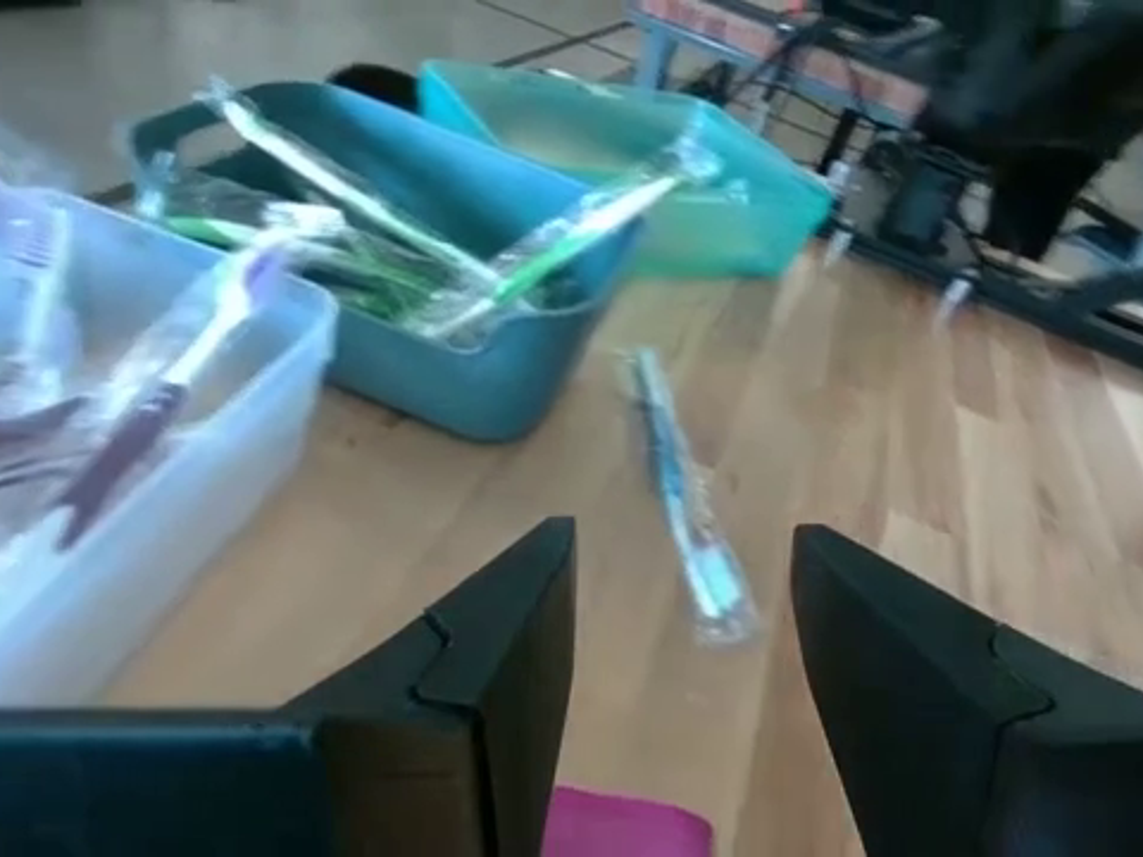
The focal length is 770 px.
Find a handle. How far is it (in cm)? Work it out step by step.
Position in the image: (139, 432)
Opposite edges: (72, 514), (176, 383)
Span in the image = √((176 − 72)² + (514 − 383)²) = 167 px
Physical span ≈ 4.8 cm
Depth = focal length × physical span / span in the image = 770 × 4.8 / 167 = 22.1 cm
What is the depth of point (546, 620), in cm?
8.1
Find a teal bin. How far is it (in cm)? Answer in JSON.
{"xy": [732, 229], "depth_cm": 54.0}
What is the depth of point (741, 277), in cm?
56.0
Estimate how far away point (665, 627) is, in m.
0.29
